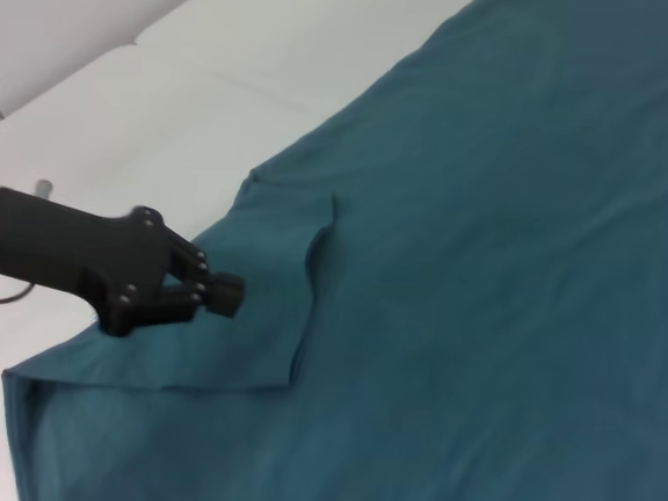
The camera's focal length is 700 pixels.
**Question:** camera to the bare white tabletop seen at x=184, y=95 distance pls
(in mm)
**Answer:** 745 mm

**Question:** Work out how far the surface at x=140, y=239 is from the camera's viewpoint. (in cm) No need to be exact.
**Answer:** 42 cm

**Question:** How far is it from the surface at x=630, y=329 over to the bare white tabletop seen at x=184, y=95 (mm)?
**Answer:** 516 mm

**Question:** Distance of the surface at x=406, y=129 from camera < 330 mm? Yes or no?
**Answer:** No

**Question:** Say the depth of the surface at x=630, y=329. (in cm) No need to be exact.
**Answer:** 40 cm

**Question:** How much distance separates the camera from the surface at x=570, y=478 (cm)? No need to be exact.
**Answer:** 36 cm

